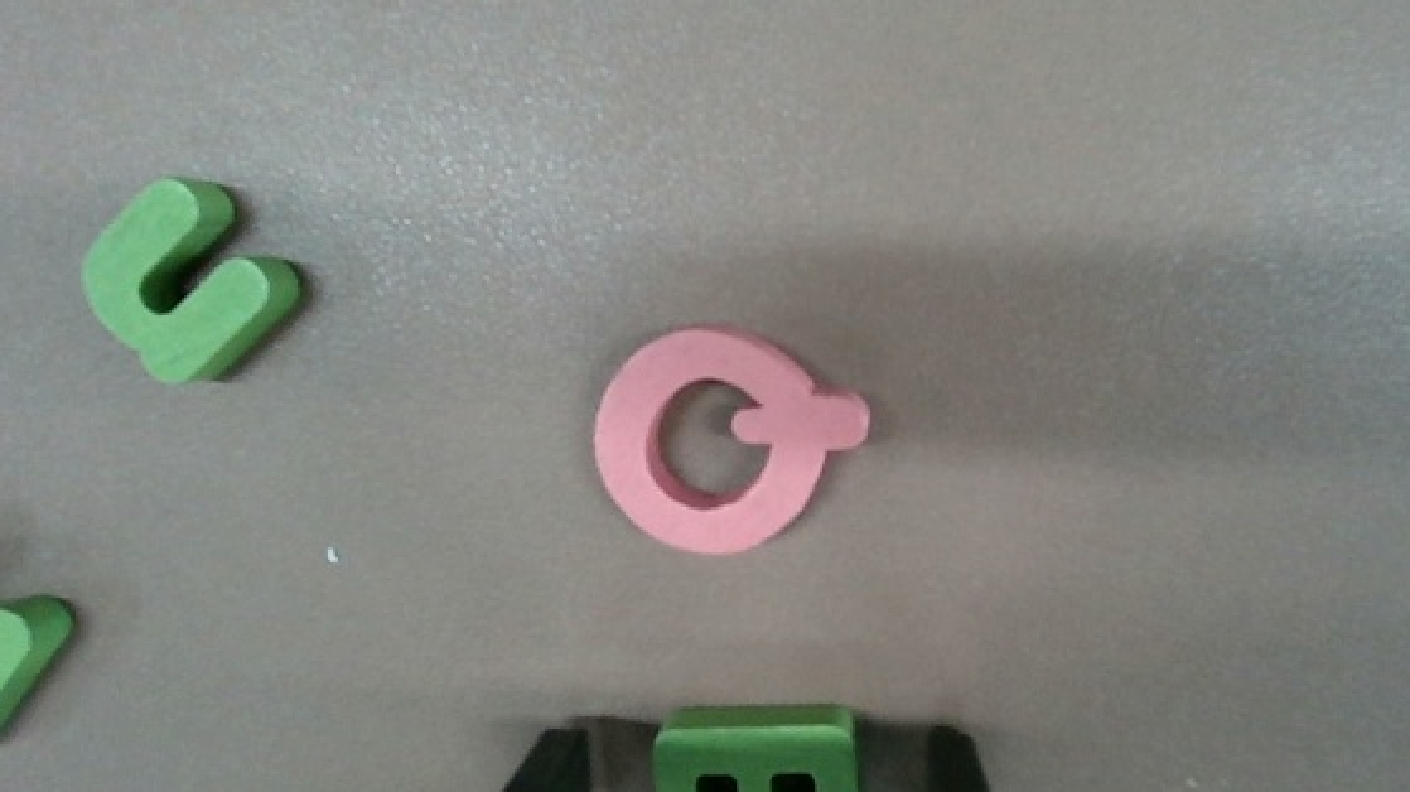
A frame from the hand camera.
* **the pink Q-shaped letter grasp width (cm):** 3.3
